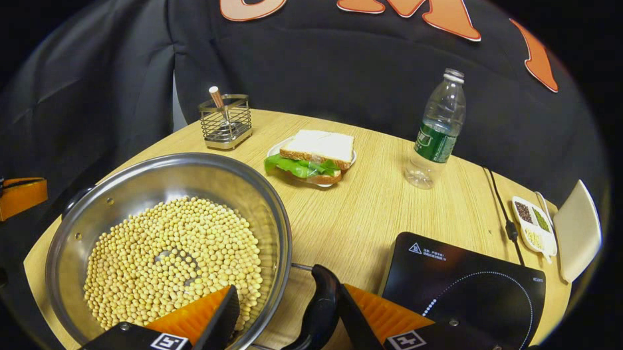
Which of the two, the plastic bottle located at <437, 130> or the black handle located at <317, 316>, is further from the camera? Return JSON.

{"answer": "plastic bottle"}

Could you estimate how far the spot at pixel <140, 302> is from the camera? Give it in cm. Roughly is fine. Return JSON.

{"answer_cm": 12}

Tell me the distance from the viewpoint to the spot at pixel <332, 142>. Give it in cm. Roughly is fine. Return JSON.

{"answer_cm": 37}

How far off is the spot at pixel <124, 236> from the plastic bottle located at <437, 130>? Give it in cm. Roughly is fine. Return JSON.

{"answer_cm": 43}

